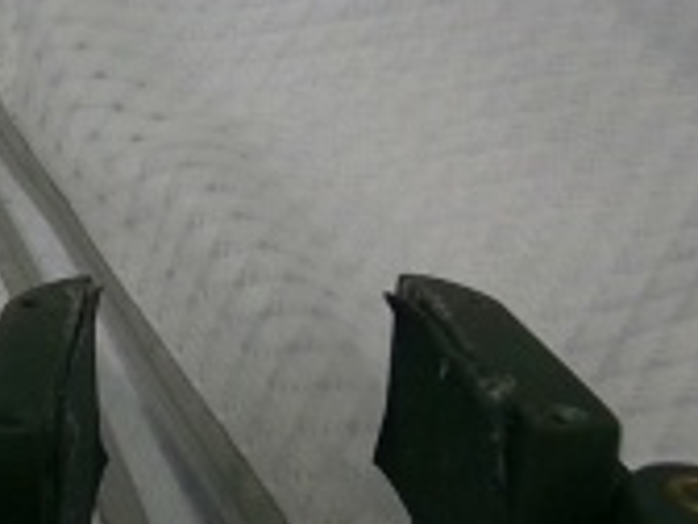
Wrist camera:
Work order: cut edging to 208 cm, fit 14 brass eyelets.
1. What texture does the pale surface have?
It has a fine, woven-looking texture with faint wavy lines and small dark specks.
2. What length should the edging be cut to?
208 cm
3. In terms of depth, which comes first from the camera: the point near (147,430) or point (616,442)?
point (616,442)
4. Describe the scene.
Two dark gripper jaws reach in from the bottom of a blurry close-up, held apart with nothing between their tips. Behind them is a pale, whitish-grey surface that looks like fabric or mesh. A grey band with a lighter middle runs diagonally along the left side.
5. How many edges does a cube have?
12 edges
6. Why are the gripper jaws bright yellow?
They aren't; they're dark, nearly black.
